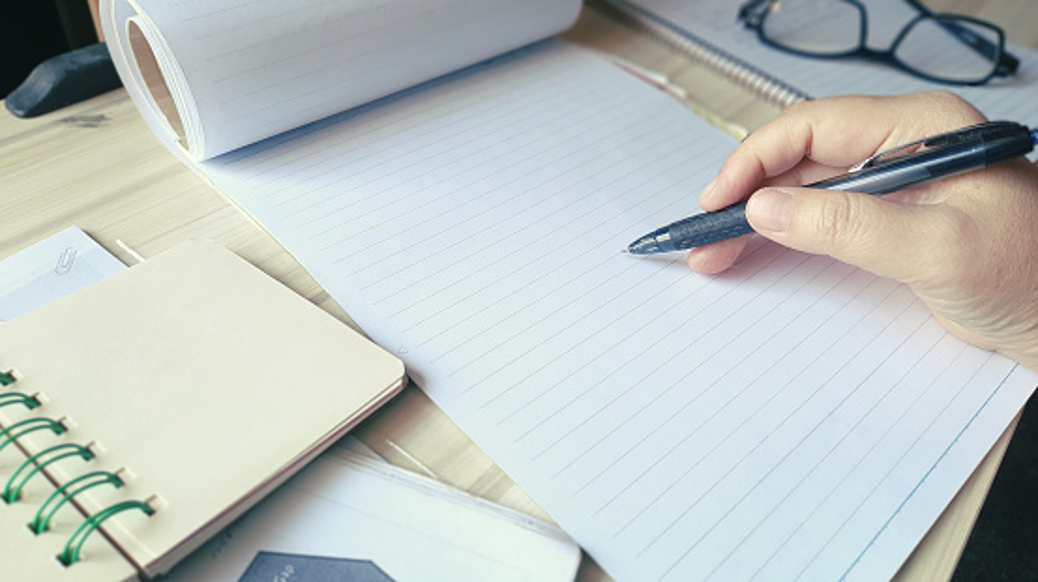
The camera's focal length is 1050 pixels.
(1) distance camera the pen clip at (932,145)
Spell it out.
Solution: Twenty-seven centimetres.
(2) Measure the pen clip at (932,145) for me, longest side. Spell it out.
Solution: Four centimetres.
